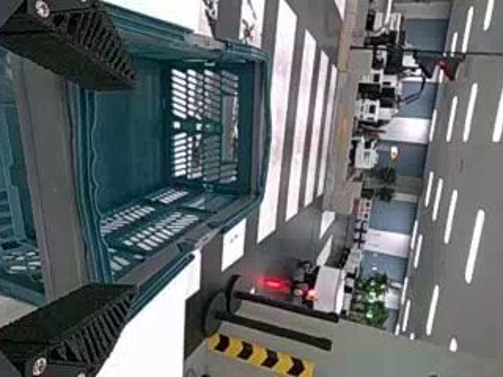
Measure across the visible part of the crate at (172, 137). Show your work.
Actual span: about 19.2 cm
Edge pixels: (168, 24), (168, 269)
Span in the image = 269 - 24 = 245 px
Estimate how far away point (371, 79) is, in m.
8.431
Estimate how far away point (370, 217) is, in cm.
1451.2
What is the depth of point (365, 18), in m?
6.605
